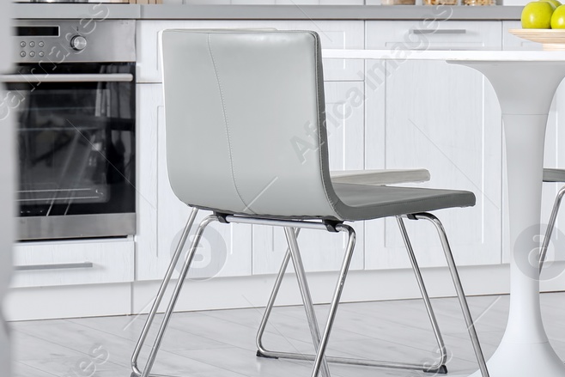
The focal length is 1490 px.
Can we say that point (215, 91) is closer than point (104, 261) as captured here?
Yes

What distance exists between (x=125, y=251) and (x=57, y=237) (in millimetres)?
200

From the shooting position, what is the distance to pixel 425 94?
15.1 ft

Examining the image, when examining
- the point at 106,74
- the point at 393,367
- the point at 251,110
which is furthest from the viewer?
the point at 106,74

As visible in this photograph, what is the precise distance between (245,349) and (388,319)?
61cm

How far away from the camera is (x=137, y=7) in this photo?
14.2ft

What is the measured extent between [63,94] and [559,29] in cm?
180

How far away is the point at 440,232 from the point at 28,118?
1713 millimetres

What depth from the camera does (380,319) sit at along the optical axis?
439cm

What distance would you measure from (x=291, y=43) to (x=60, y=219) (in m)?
1.78

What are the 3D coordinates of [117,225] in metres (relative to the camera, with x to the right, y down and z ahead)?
(-0.48, 0.11, 4.40)

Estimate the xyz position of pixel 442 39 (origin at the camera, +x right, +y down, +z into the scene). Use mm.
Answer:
(502, -468, 4636)

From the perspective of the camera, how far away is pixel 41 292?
14.5 ft

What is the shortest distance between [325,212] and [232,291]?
6.07 feet

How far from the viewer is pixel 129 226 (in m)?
4.41

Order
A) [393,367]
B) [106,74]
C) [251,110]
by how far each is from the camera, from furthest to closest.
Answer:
[106,74]
[393,367]
[251,110]

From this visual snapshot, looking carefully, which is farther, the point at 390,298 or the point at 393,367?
the point at 390,298

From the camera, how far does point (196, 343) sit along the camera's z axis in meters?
4.02

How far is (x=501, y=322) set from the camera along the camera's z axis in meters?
4.27

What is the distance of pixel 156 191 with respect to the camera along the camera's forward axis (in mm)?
4409

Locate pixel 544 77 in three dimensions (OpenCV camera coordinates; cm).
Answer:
(56, -24, 316)

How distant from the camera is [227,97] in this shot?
2877 mm
